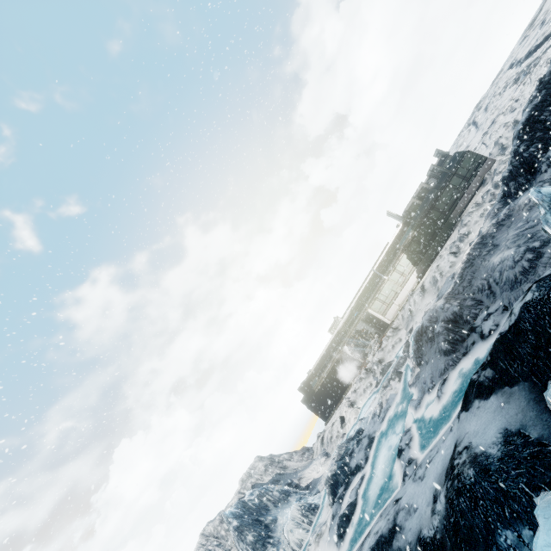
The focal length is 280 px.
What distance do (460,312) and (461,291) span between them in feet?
4.89

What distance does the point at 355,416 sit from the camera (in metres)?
24.3

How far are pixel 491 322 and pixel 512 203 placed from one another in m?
7.52

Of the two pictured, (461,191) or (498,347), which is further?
(461,191)

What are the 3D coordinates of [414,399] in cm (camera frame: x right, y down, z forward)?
(712, 637, 1410)

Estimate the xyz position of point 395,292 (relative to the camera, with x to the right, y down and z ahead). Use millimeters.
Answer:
(12744, 1781, 29234)

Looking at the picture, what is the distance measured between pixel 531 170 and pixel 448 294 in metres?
8.26

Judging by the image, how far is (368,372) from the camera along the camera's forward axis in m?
26.9

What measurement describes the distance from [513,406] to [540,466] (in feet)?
5.06

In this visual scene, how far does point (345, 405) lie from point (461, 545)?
884 inches

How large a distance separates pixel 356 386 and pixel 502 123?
3387 centimetres

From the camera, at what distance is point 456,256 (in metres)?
22.3

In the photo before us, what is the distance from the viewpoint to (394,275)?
95.9ft

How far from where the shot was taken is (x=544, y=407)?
19.6 ft

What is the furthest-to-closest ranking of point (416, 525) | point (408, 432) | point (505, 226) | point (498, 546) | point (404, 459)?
point (505, 226) → point (408, 432) → point (404, 459) → point (416, 525) → point (498, 546)

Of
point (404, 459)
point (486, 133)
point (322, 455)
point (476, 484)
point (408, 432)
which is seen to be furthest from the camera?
point (486, 133)

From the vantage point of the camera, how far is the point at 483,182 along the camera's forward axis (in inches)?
1026

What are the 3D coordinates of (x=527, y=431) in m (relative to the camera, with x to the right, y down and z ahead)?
(5.45, 3.38, 5.96)

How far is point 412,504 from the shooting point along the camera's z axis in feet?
27.8

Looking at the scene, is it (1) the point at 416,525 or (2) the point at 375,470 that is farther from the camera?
(2) the point at 375,470

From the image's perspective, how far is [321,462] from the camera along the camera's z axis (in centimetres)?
2436

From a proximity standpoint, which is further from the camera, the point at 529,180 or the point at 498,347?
the point at 529,180

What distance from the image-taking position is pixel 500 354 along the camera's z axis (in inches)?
304
